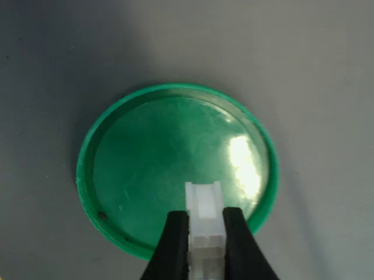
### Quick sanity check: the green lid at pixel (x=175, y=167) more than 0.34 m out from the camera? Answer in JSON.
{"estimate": false}

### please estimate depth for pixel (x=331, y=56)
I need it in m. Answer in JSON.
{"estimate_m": 0.145}

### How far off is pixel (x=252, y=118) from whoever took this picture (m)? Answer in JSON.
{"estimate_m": 0.148}

